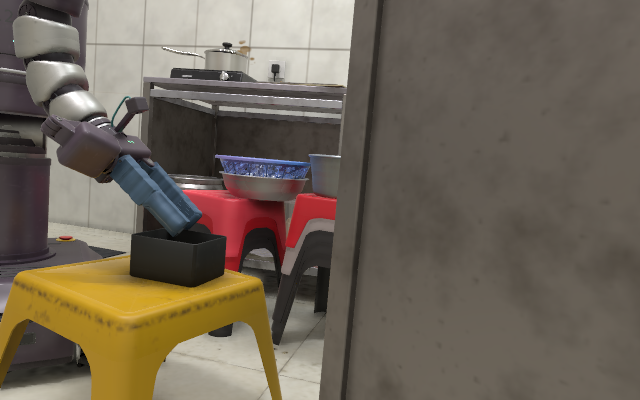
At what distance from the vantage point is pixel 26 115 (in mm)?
980

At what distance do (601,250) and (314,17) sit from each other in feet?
6.67

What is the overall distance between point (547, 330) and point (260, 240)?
3.336 feet

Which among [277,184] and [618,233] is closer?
[618,233]

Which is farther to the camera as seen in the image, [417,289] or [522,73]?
[417,289]

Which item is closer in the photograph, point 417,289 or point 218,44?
point 417,289

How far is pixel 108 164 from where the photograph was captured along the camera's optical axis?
2.227 ft

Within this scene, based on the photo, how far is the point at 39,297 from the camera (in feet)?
2.12

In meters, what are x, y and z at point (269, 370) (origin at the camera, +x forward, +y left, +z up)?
(0.775, 0.088, -0.297)

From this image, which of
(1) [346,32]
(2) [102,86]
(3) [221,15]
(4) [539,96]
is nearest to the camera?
(4) [539,96]

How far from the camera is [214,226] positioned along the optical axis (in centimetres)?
118.2

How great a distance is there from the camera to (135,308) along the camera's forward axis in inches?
23.11

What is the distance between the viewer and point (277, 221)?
1.29 metres

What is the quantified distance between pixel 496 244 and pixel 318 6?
2.00 m

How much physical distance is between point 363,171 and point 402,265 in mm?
92

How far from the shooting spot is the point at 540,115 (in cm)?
29.2

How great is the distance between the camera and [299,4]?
209.9 centimetres

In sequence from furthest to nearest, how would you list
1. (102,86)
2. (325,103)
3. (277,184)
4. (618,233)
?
(102,86), (325,103), (277,184), (618,233)

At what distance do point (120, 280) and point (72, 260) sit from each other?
0.43 meters

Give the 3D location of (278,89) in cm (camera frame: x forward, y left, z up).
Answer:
(147.6, 13.8, 36.7)

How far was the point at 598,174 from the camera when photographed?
0.27 m

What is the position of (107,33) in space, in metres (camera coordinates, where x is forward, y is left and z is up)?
(2.374, 1.134, 0.889)

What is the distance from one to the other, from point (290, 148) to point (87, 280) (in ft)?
4.79
